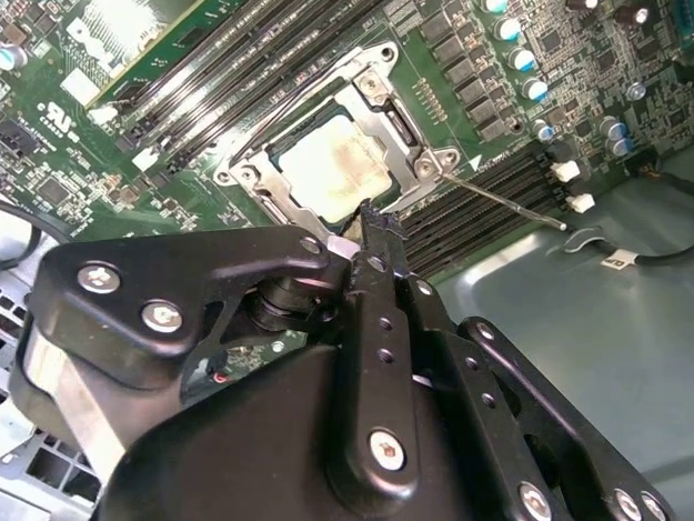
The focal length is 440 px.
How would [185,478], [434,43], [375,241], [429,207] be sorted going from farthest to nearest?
[429,207] → [434,43] → [375,241] → [185,478]

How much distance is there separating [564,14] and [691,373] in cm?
14.3

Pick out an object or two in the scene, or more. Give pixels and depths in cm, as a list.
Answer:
- socket [380,63]: 18.4 cm
- thin lever [506,201]: 21.8 cm
- cover [272,192]: 21.0 cm

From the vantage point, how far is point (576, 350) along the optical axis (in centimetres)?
17.8

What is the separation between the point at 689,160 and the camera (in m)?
0.203

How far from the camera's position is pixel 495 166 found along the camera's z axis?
0.211 metres

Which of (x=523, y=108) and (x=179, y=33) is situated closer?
(x=179, y=33)

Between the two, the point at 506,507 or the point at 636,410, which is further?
the point at 636,410

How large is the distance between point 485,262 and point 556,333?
0.205 ft

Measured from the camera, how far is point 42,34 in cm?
17.6

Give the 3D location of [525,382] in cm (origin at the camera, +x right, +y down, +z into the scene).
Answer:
(4.2, 2.9, 10.4)

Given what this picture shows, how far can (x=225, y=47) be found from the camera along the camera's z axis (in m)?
0.178

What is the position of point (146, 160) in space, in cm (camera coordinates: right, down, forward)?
(-8.7, -4.3, 18.8)

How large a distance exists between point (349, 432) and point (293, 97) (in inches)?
6.37

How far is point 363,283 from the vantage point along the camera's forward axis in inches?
4.31

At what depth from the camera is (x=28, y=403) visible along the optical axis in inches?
2.95

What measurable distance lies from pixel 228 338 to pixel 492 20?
163 millimetres

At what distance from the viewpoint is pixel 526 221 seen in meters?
0.227
